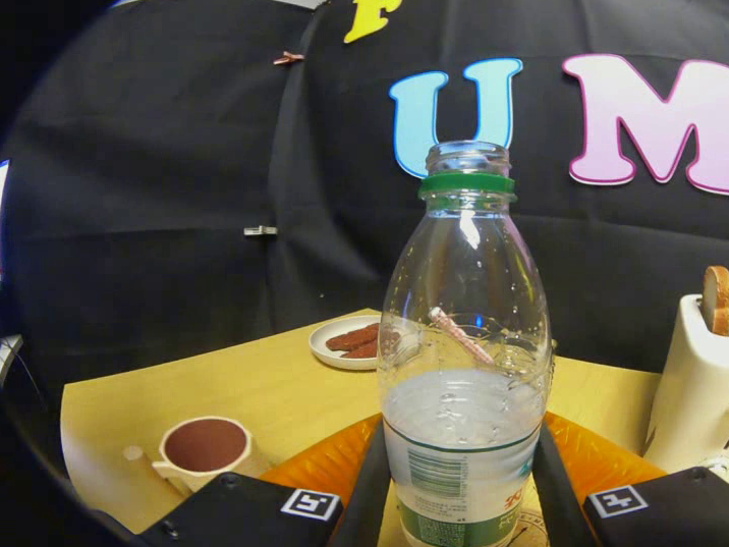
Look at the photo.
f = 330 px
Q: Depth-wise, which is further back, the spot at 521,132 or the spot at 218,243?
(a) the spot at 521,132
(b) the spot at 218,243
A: b
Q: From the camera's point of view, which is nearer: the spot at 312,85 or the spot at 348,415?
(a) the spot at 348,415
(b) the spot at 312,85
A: a
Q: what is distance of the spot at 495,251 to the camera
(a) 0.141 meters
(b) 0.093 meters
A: b
